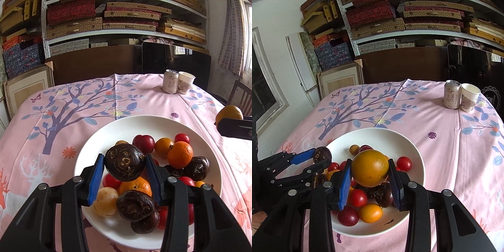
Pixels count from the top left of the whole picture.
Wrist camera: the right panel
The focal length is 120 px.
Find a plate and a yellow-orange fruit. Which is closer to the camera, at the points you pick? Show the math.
Plate: at (389, 140), depth: about 28.9 cm
Yellow-orange fruit: at (370, 168), depth: about 9.7 cm
Depths: 9.7 < 28.9
Closer to the camera: yellow-orange fruit
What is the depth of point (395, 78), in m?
1.090
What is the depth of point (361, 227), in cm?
16.1
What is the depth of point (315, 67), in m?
1.330
